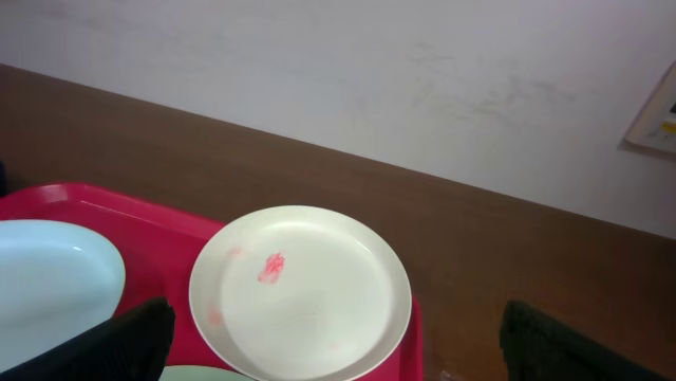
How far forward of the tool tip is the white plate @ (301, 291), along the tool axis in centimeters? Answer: 17.0 cm
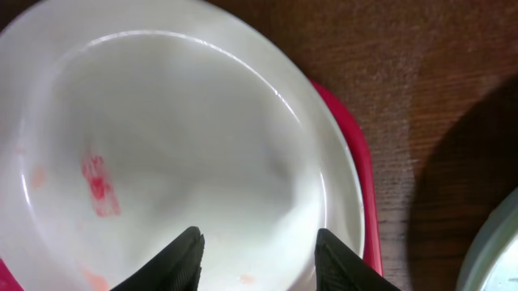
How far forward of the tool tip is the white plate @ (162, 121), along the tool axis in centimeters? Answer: 4.5 cm
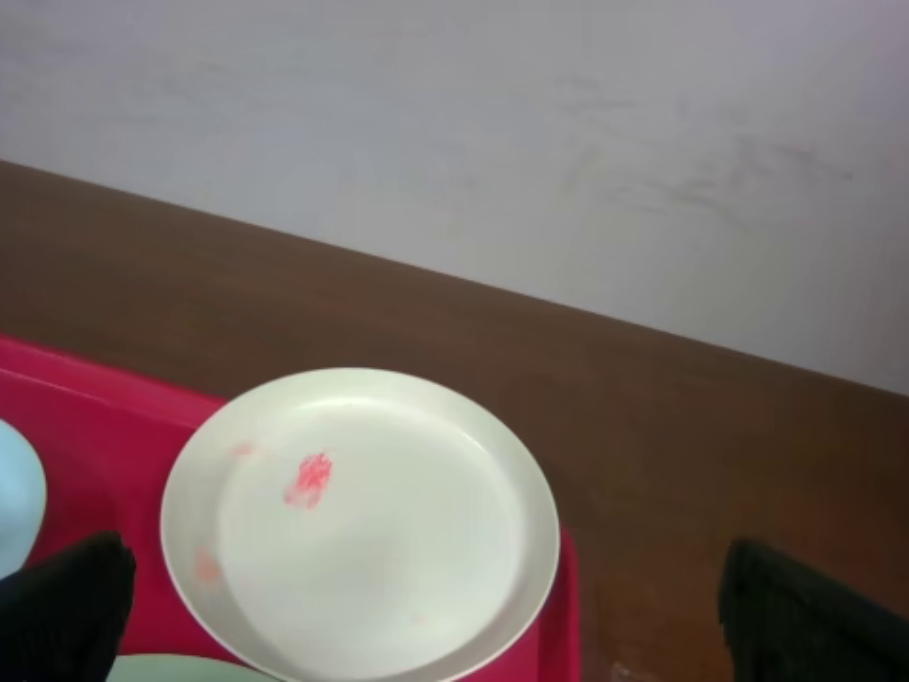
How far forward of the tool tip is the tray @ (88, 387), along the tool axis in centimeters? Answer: 24.6 cm
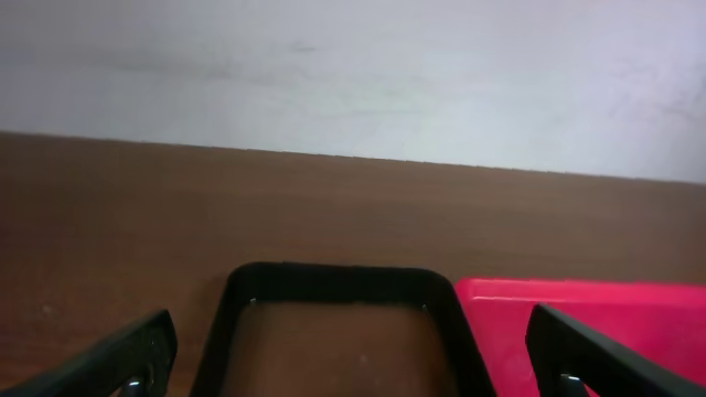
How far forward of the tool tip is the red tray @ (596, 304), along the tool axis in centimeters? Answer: 21.0 cm
